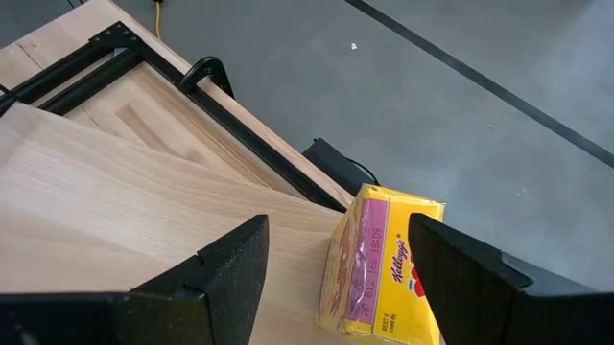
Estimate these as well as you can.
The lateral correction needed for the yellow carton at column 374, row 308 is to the right.
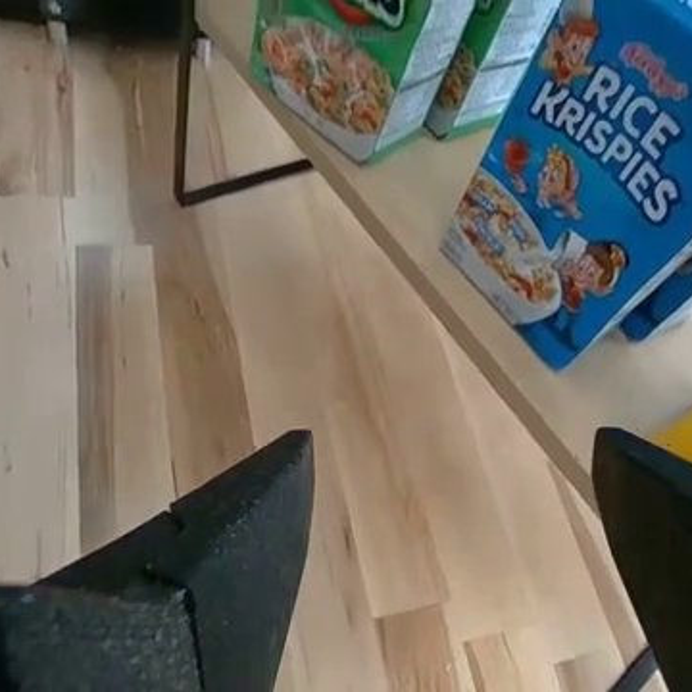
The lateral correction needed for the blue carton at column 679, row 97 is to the right.
